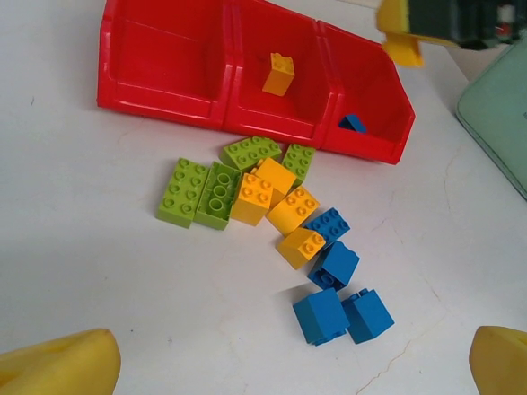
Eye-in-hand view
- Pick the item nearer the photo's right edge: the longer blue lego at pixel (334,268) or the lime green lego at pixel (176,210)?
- The longer blue lego
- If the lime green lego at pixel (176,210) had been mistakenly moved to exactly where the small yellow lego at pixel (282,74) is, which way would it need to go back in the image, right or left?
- Left
